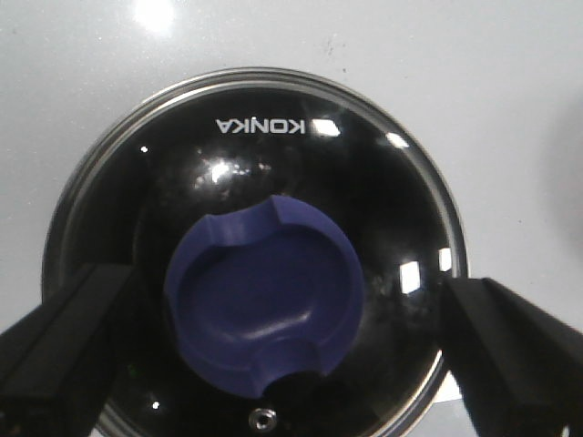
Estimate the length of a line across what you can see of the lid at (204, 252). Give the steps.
Real span ≈ 17.1 cm
Edges: (46, 252), (465, 252)
Span in pixels = 465 - 46 = 419 px
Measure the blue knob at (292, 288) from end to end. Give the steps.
Real span ≈ 5.9 cm
Edges: (173, 323), (361, 269)
Span in pixels = sqrt((361 - 173)^2 + (323 - 269)^2) = 196 px
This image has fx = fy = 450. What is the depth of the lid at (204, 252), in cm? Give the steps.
Distance from the camera = focal length * real span / span in pixels = 450 * 17.1 / 419 = 18.4 cm
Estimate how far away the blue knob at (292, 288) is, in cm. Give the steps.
Distance from the camera = focal length * real span / span in pixels = 450 * 5.9 / 196 = 13.5 cm
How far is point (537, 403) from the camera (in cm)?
7.0
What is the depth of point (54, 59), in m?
0.271
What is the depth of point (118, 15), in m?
0.275
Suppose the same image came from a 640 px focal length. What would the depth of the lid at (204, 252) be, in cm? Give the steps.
Distance from the camera = focal length * real span / span in pixels = 640 * 17.1 / 419 = 26.1 cm
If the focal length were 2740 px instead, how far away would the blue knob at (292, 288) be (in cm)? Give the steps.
Distance from the camera = focal length * real span / span in pixels = 2740 * 5.9 / 196 = 82.5 cm
